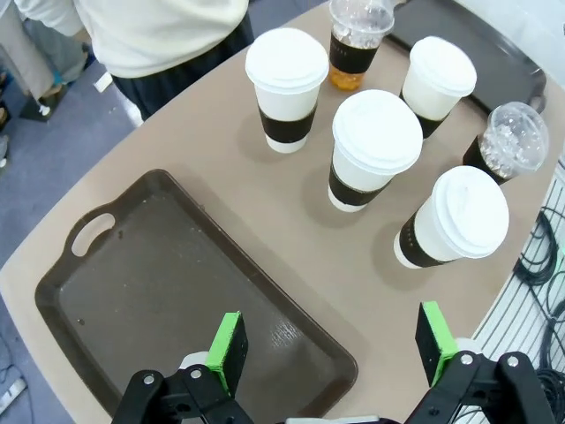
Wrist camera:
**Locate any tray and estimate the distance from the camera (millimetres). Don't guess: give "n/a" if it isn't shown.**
x=177, y=291, 395 millimetres

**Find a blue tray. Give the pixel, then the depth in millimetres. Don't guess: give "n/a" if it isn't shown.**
n/a

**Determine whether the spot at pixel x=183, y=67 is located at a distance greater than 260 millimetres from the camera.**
yes

